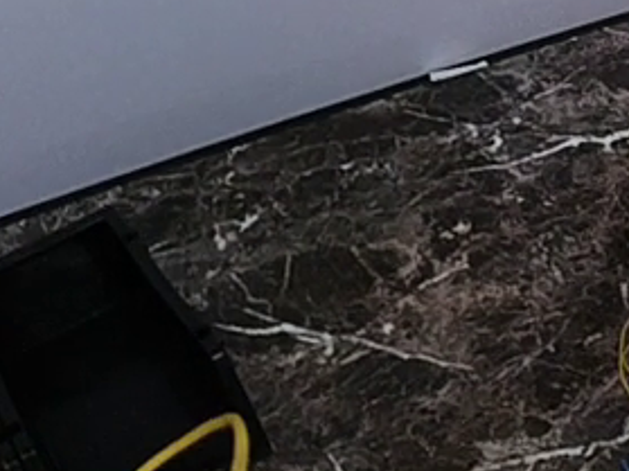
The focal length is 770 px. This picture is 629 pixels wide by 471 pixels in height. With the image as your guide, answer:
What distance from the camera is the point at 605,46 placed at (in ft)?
2.417

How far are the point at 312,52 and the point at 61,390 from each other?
0.359 meters

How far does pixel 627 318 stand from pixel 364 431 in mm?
198

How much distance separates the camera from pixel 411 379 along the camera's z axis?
47.4 centimetres

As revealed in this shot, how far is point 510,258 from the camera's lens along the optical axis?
0.542 meters

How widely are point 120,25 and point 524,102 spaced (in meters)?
0.357

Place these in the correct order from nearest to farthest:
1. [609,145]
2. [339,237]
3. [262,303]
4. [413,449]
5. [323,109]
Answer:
1. [413,449]
2. [262,303]
3. [339,237]
4. [609,145]
5. [323,109]

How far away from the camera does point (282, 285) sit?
533 millimetres

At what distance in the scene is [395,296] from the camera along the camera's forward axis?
523 millimetres

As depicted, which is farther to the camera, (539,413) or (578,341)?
(578,341)

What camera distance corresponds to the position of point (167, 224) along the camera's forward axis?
1.903 ft

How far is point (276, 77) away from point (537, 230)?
0.853 feet

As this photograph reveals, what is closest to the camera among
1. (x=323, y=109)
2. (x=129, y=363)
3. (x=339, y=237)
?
(x=129, y=363)

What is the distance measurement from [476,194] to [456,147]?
57 millimetres

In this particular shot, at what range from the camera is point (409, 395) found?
46.6 centimetres

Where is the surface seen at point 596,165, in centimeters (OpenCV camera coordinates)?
(23.2, -5.5, 60.8)

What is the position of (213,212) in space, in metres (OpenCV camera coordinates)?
(-0.077, -0.017, 0.586)

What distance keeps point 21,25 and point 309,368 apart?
318mm

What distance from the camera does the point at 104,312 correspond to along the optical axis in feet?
1.691

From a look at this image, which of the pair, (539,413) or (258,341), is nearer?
(539,413)

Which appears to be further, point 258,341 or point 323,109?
point 323,109

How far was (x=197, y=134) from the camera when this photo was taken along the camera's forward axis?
662 mm

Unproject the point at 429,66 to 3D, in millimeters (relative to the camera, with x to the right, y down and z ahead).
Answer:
(112, -163, 735)
